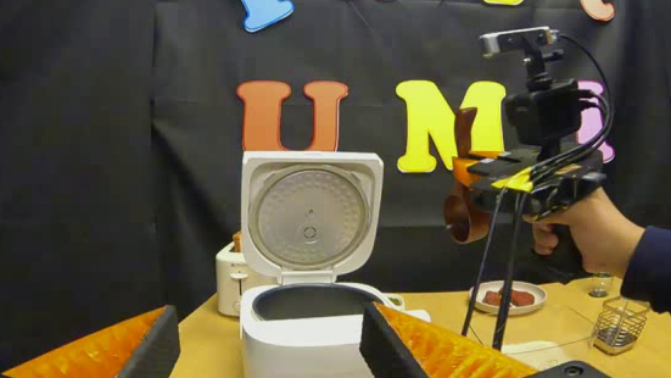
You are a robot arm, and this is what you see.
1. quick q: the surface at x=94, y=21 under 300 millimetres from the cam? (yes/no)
No.
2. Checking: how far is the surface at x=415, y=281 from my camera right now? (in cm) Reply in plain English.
The surface at x=415, y=281 appears at a camera distance of 110.7 centimetres.
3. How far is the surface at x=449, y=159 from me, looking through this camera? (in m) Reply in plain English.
Looking through the camera, the surface at x=449, y=159 is about 1.105 metres away.
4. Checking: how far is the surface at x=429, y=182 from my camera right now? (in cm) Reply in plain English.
The surface at x=429, y=182 sits 111.0 centimetres from the camera.
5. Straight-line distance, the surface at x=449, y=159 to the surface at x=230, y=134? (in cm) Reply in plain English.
From the surface at x=449, y=159 to the surface at x=230, y=134 it is 64.4 centimetres.
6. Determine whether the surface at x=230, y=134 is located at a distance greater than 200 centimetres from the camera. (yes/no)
No.
